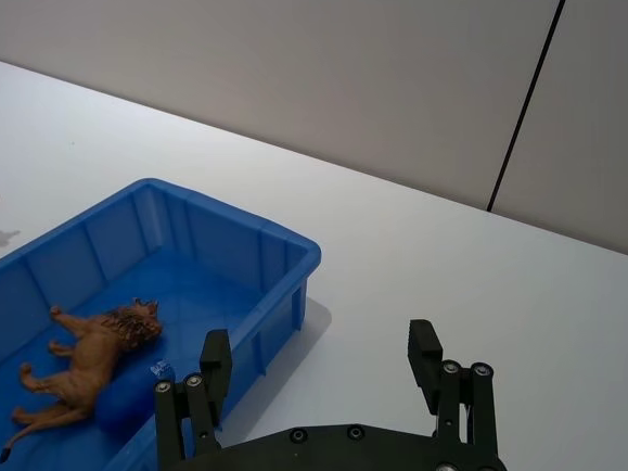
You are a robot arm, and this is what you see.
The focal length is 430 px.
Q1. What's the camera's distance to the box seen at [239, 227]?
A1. 325 mm

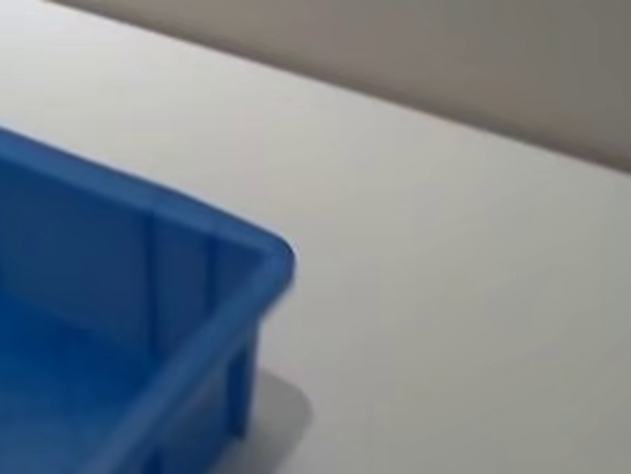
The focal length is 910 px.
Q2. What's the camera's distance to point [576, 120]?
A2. 463 mm

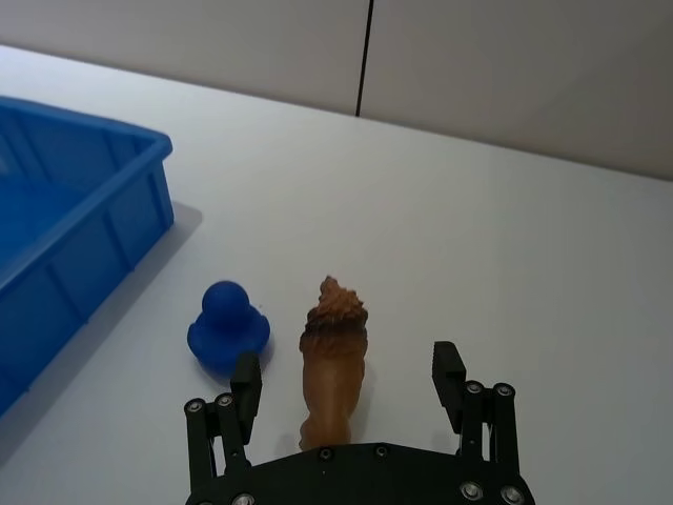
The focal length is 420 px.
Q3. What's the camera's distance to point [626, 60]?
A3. 370 mm

